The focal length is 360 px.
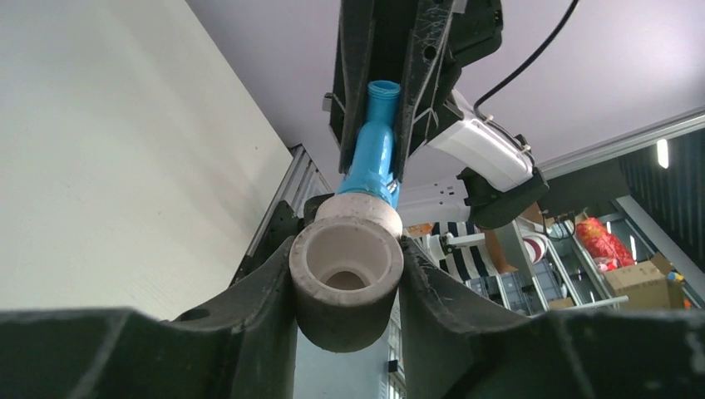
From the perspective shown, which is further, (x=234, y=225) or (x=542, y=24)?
(x=542, y=24)

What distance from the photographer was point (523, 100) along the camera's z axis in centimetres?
76.2

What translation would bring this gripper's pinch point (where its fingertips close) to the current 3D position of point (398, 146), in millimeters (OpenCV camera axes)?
(26, -48, 48)

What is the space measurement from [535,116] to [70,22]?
81.9 centimetres

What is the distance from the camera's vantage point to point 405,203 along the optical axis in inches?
22.13

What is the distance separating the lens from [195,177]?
1.722 ft

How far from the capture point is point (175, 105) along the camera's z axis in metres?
0.536

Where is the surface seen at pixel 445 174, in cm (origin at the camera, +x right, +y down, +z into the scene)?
(22.0, -6.5, 86.7)

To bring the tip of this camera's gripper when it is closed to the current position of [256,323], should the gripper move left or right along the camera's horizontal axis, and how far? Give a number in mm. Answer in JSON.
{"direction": "left", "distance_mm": 17}

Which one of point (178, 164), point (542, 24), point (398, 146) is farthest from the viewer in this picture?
point (542, 24)

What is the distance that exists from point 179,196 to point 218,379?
0.481m

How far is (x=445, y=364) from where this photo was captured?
64 mm

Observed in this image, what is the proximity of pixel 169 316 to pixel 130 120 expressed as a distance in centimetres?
25.2

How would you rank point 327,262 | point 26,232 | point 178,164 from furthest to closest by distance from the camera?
point 178,164, point 26,232, point 327,262

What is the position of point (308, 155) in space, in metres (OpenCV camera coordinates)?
(-0.114, -0.111, 0.883)

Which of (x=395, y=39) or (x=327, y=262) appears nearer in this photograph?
(x=327, y=262)

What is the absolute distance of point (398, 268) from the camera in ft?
0.365

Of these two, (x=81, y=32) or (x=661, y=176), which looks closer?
(x=81, y=32)

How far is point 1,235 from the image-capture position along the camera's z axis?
299 mm

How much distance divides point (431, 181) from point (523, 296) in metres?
3.859

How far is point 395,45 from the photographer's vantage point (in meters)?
0.234

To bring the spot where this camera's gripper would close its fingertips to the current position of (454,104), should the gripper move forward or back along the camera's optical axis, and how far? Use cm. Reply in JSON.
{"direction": "forward", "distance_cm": 23.8}

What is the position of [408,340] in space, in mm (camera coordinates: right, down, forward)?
(16, 40, 102)

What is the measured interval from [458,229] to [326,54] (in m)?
1.165

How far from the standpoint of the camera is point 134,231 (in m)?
0.406

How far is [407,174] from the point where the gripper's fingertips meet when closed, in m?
0.746

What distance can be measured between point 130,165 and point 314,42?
455 mm
